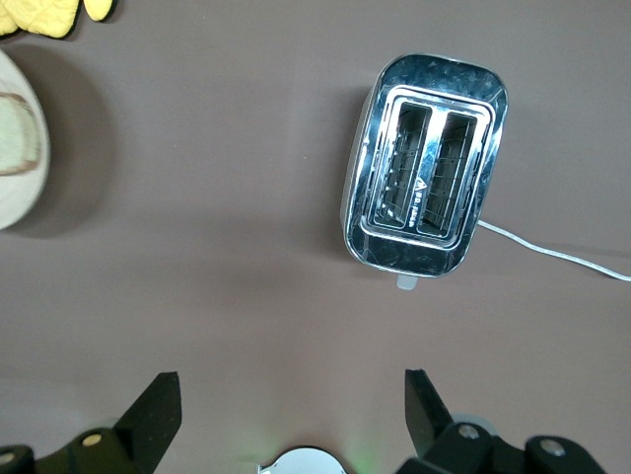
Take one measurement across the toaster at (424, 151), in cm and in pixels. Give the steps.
Physical size ≈ 24.5 cm
Edges: (392, 271), (449, 59)
Apparent size = √((449 - 392)² + (271 - 59)²) = 220 px
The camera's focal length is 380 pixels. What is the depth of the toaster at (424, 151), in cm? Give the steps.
Depth = focal length · physical size / apparent size = 380 · 24.5 / 220 = 42.3 cm
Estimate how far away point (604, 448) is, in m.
0.69
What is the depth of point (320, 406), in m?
0.69
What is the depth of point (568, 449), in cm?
9.3
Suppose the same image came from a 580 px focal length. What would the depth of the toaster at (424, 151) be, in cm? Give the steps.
Depth = focal length · physical size / apparent size = 580 · 24.5 / 220 = 64.6 cm
